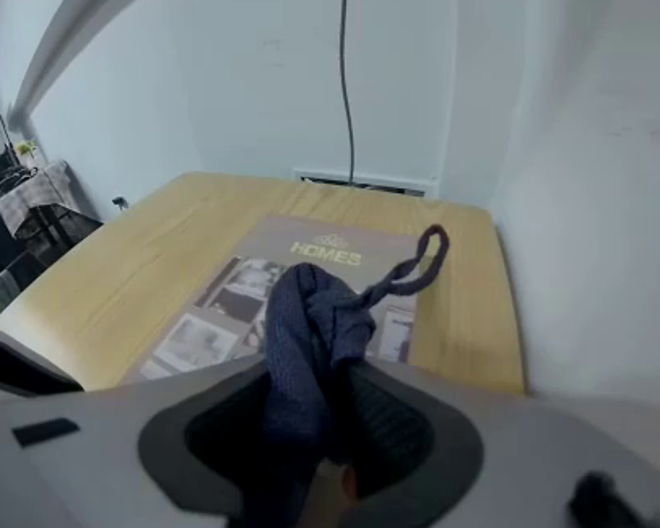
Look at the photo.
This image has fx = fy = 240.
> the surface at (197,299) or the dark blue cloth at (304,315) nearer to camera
dark blue cloth at (304,315)
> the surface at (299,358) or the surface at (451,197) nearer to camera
surface at (299,358)
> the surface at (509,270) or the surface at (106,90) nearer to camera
surface at (509,270)
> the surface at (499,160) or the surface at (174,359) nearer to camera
surface at (174,359)
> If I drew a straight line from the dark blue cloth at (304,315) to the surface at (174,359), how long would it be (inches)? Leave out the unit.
4.5
